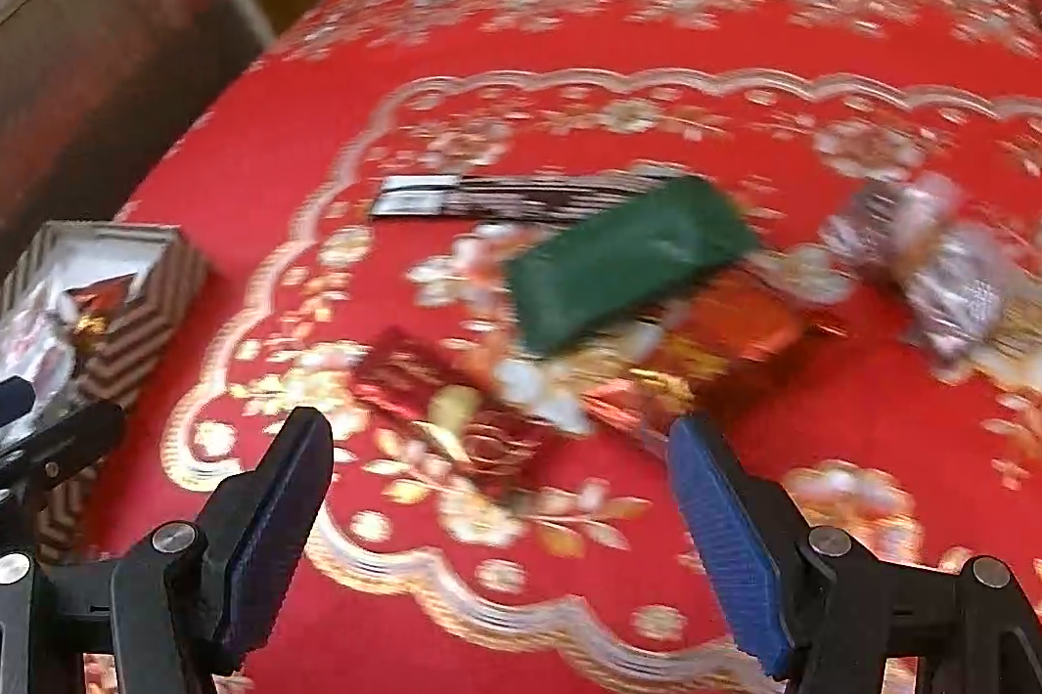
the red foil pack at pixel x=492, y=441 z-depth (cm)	19.4
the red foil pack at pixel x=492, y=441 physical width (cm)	2.7
